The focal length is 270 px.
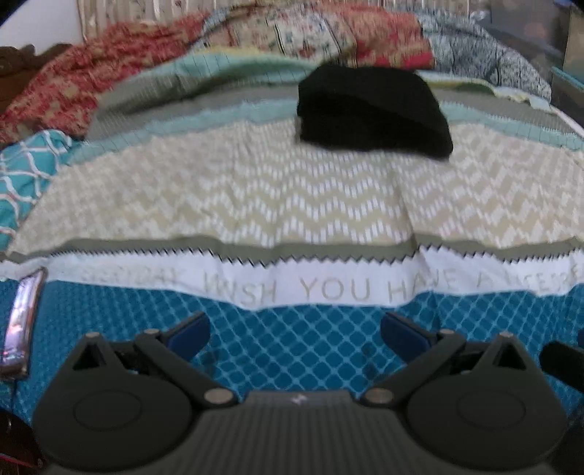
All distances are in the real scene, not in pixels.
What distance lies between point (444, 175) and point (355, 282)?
0.624 ft

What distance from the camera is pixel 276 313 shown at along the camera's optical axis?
18.9 centimetres

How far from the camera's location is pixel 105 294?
19.9 centimetres

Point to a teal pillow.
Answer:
[26, 172]

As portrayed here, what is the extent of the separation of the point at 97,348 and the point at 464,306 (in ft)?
0.70

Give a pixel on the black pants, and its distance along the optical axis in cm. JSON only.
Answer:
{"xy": [372, 114], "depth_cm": 28.6}

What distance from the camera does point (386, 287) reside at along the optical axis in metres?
0.20

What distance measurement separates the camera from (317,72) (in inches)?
13.49

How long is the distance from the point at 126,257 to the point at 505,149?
505 millimetres

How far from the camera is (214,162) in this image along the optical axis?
315 mm

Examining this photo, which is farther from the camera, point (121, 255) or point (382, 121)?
point (382, 121)

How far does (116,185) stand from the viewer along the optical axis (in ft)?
1.07

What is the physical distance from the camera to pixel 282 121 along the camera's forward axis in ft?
1.28

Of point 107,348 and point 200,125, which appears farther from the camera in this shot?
point 200,125

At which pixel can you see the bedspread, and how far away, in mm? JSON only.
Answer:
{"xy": [254, 205], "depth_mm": 265}

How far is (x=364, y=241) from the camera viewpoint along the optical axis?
0.743 feet

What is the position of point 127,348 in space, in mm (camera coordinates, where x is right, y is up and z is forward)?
(-61, -35, 79)

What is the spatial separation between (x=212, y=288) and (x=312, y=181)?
0.502 feet

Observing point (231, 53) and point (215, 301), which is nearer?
point (215, 301)

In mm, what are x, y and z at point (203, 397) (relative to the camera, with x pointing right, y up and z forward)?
(-25, -38, 60)
